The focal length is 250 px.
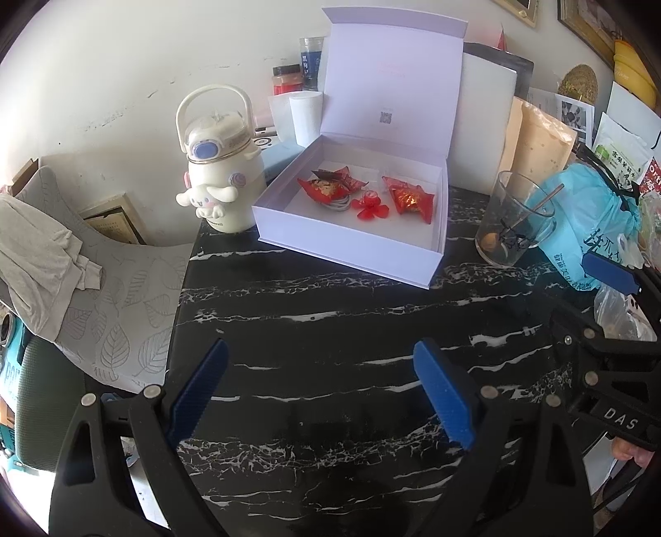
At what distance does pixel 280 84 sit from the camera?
0.429m

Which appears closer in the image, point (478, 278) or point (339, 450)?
point (339, 450)

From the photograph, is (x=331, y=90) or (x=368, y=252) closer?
(x=368, y=252)

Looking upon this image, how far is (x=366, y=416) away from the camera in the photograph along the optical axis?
196 mm

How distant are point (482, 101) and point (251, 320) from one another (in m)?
0.464

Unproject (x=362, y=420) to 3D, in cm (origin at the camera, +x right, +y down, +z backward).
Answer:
(3.6, 13.8, -19.3)

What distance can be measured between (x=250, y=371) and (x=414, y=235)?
0.842ft

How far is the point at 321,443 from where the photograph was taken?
18.2cm

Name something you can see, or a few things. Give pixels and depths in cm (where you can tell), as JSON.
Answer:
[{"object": "cushioned chair", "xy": [115, 289], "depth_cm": 58.8}, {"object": "white cartoon water bottle", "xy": [219, 165]}, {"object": "spoon", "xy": [489, 241], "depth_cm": 27.1}, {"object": "blue plastic bag", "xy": [590, 223]}, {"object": "open lilac gift box", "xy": [412, 268], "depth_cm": 26.0}, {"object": "black marble table", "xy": [330, 331], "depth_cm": 25.0}]

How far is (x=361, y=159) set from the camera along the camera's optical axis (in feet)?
1.363

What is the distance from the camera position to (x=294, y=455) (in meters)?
0.175

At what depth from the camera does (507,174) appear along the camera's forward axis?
0.799 ft

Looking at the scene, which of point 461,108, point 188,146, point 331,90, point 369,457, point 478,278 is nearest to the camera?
point 369,457

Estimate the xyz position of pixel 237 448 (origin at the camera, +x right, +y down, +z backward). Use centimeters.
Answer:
(-7.7, 16.6, -17.7)

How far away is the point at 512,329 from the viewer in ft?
0.759

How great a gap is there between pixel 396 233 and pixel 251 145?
0.215 metres

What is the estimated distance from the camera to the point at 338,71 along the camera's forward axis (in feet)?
1.101

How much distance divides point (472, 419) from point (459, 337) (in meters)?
0.205
